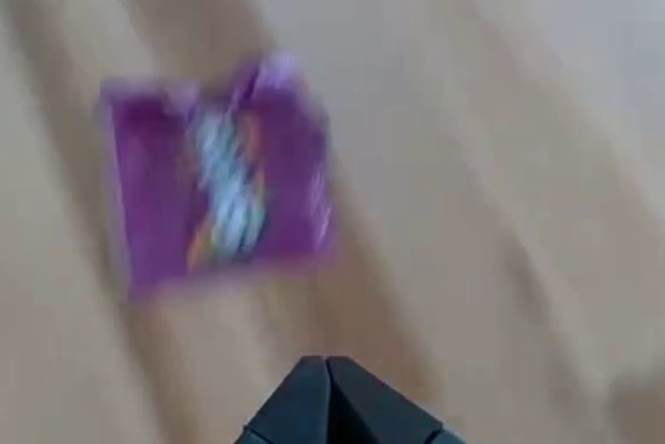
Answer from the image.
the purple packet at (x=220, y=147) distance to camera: 19.8 cm
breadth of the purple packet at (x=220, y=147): 7.4 cm
